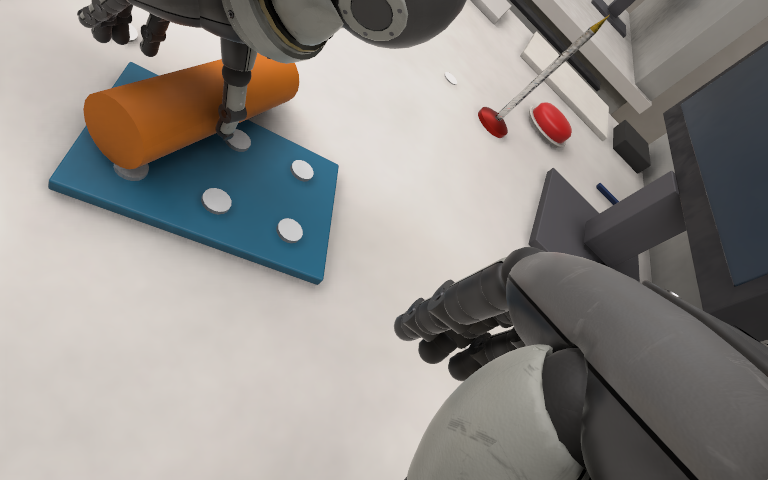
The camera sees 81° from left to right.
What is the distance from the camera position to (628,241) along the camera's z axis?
25.29 inches

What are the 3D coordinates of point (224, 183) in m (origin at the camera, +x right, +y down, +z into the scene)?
(-0.130, -0.046, 0.364)

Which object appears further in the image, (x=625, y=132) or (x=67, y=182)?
(x=625, y=132)

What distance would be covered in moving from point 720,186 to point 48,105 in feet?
2.170

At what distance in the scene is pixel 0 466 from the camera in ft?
0.717

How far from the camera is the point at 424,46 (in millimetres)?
749

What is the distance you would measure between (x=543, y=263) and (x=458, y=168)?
526 mm

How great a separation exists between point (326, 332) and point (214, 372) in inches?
3.68

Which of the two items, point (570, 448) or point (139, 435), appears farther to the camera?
point (139, 435)

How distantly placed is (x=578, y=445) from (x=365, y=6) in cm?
18.0

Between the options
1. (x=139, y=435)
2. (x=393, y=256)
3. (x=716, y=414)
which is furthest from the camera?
(x=393, y=256)

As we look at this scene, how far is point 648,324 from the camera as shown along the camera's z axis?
68mm

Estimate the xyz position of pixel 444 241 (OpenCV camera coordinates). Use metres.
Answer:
(0.069, 0.002, 0.512)

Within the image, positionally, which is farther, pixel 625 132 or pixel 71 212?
pixel 625 132

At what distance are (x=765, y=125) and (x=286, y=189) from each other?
1.851ft

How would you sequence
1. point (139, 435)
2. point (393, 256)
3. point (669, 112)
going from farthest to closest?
point (669, 112) > point (393, 256) > point (139, 435)

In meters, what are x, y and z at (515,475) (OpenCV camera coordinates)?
(0.020, 0.036, 0.069)

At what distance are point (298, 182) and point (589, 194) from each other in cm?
63.2

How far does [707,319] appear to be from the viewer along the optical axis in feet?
0.223

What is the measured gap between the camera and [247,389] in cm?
30.4

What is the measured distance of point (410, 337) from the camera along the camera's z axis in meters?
0.175

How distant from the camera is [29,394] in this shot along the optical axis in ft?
0.781

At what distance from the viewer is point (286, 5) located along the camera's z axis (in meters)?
0.202
